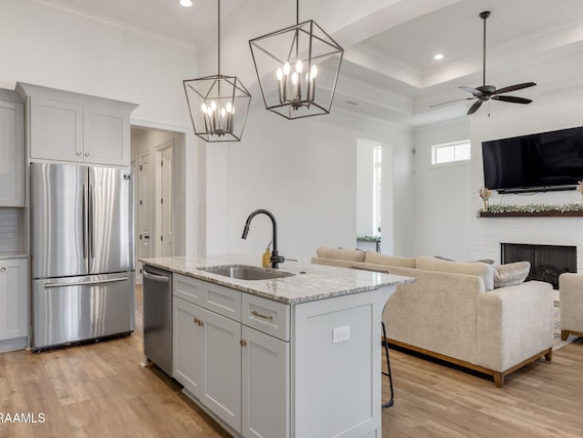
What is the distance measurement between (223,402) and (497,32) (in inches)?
217

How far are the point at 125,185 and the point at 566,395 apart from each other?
424cm

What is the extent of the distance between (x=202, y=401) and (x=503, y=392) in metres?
2.13

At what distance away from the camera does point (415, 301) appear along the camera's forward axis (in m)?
3.46

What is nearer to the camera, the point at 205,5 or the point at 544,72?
the point at 205,5

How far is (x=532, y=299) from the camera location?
3.24 meters

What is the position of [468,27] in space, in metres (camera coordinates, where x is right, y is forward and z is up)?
(2.23, 5.02, 2.42)

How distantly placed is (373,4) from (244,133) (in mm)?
2979

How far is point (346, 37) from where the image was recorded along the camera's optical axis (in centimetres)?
359

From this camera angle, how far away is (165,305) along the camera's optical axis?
291 centimetres

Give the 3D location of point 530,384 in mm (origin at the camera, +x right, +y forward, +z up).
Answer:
(1803, 3025, -1248)

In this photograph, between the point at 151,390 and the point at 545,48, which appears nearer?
the point at 151,390

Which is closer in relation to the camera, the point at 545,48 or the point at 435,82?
the point at 545,48

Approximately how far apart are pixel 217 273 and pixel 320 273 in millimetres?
823

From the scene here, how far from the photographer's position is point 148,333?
10.7 ft

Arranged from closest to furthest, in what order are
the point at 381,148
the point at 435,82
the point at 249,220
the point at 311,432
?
the point at 311,432 → the point at 249,220 → the point at 435,82 → the point at 381,148

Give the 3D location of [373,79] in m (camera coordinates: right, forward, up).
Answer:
(1.28, 6.19, 2.18)

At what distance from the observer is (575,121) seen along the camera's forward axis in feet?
19.2

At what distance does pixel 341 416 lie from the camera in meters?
1.99

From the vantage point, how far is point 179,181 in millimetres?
5513

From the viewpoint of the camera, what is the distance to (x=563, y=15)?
4.80 m

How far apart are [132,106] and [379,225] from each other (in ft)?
22.4

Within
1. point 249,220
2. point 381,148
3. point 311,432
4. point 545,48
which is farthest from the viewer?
point 381,148
